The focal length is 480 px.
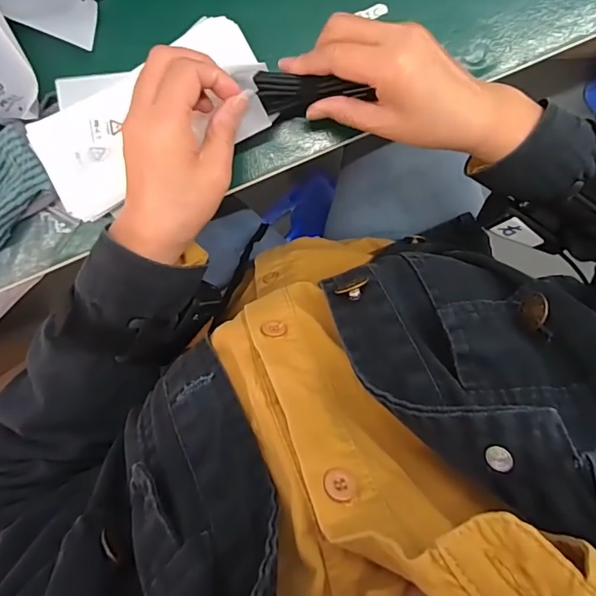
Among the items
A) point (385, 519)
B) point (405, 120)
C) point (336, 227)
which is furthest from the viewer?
point (336, 227)

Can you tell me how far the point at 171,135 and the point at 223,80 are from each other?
5.4cm

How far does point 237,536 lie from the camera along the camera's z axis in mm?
208

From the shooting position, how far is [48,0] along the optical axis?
12.64 inches

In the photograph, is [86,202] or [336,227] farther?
[336,227]

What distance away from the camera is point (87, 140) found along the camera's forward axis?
349 millimetres

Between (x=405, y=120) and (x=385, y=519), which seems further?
(x=405, y=120)

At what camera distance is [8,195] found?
35.4cm

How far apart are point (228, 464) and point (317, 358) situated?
2.42 inches

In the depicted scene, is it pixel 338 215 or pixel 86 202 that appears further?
pixel 338 215

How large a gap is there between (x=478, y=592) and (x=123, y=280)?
250 millimetres

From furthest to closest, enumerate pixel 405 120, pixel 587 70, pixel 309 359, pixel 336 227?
pixel 587 70, pixel 336 227, pixel 405 120, pixel 309 359

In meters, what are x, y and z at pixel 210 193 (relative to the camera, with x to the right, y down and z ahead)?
(-0.055, -0.068, 0.299)

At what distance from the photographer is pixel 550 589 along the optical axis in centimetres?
13.3

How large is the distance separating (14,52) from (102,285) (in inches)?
7.02

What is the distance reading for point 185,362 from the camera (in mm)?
280

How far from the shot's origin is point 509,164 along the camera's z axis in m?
0.303

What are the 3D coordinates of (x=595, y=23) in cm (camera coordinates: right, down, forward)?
(24.0, -22.1, 34.1)

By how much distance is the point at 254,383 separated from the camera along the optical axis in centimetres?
23.7

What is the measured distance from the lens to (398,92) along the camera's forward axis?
0.272m

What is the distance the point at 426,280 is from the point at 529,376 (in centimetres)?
7.1

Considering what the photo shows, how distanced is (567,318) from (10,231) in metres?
0.387

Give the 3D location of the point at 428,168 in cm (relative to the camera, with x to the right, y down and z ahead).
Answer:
(14.2, -14.2, 49.2)
